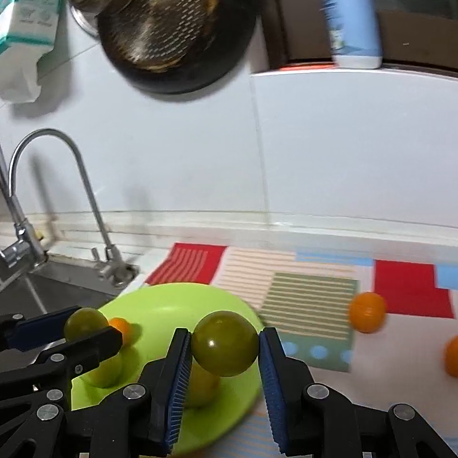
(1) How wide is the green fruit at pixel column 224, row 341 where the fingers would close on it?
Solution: I'd estimate 0.026 m.
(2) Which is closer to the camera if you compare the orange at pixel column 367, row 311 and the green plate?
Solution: That would be the orange.
